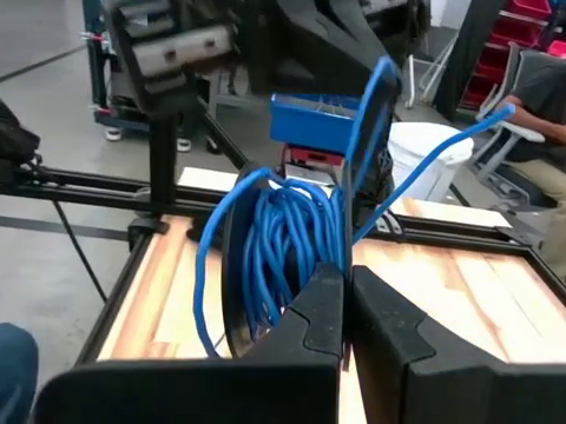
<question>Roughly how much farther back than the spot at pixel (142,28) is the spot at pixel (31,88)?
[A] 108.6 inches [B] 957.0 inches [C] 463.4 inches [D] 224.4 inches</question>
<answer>[A] 108.6 inches</answer>
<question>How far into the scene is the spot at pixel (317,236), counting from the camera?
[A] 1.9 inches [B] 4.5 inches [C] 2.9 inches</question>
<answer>[B] 4.5 inches</answer>
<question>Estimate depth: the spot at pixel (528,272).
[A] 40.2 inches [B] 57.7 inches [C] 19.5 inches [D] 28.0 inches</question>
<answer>[D] 28.0 inches</answer>
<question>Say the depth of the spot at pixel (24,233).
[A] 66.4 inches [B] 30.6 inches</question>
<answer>[A] 66.4 inches</answer>
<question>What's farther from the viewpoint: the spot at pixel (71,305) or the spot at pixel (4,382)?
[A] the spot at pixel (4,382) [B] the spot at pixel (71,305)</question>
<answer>[B] the spot at pixel (71,305)</answer>
